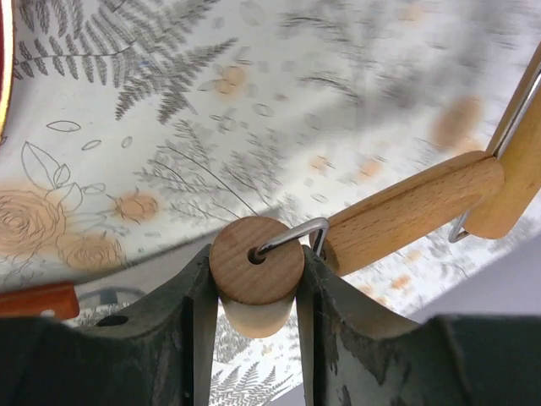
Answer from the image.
From the viewpoint of this photo, the spot at (x=41, y=99) is 14.1 centimetres away.
For the spot at (x=267, y=363) versus the spot at (x=210, y=231), the deeper object is the spot at (x=267, y=363).
In this photo, of the spot at (x=29, y=19) and the spot at (x=369, y=119), the one closer to the camera is the spot at (x=29, y=19).
The picture puts the spot at (x=280, y=46) at a depth of 16.7 centimetres.
The range from the camera to the spot at (x=30, y=83) is 13.6 centimetres.
